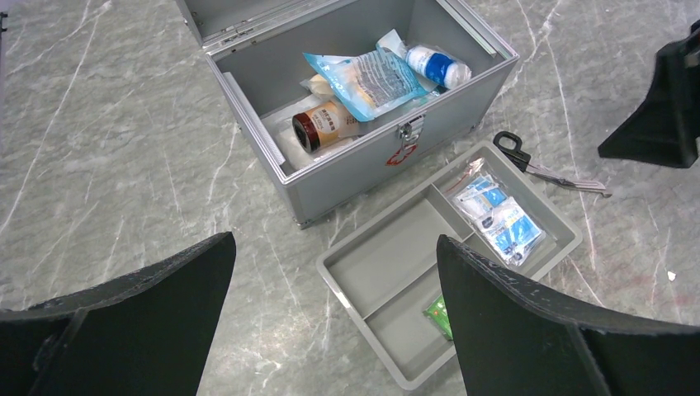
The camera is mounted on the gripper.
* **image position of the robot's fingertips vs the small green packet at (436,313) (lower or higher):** Higher.
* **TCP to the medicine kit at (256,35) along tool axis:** 25.7 cm.
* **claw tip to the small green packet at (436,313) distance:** 22.9 cm.
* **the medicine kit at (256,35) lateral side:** Left.
